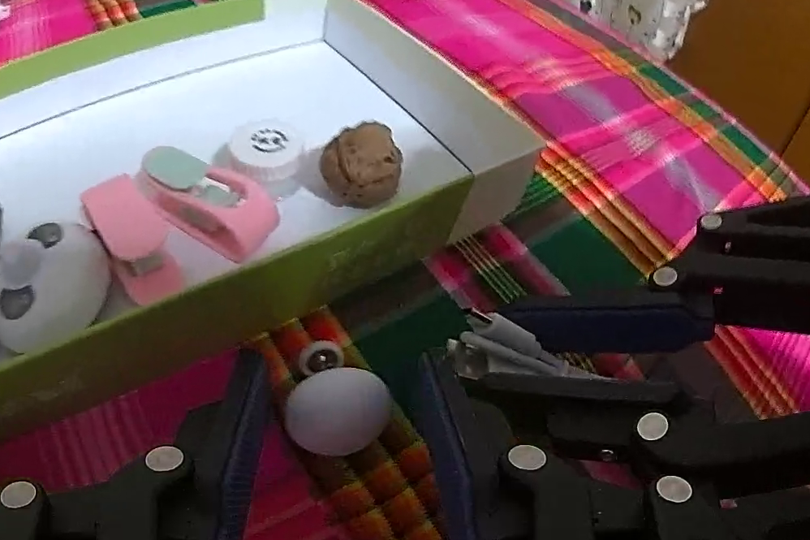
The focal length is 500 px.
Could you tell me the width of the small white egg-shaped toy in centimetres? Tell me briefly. Approximately 2.7 cm.
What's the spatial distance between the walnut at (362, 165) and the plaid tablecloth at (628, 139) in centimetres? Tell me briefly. That's roughly 16.7 cm.
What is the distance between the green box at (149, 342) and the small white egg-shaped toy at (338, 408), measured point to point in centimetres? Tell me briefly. I'd say 4.9 cm.
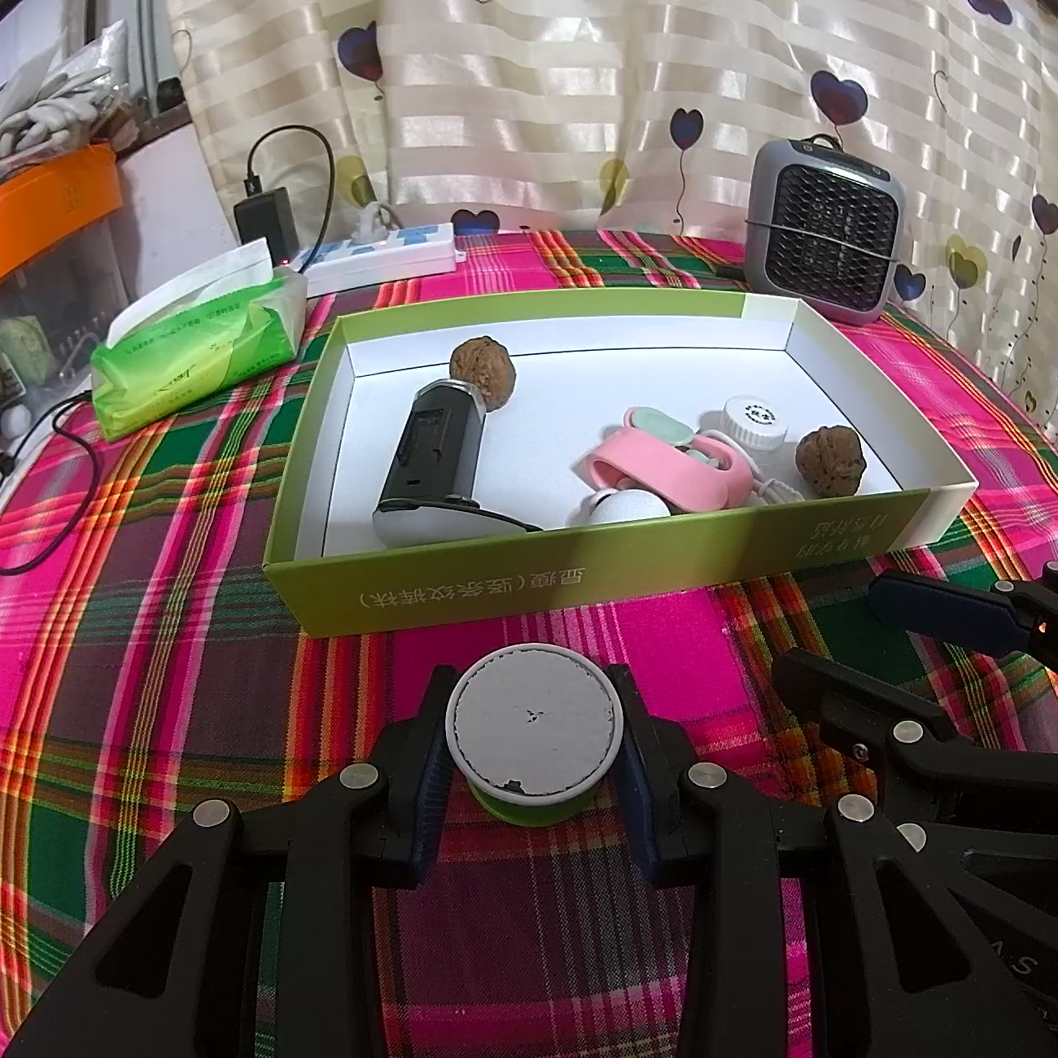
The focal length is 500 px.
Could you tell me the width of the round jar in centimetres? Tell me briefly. Approximately 3.4 cm.
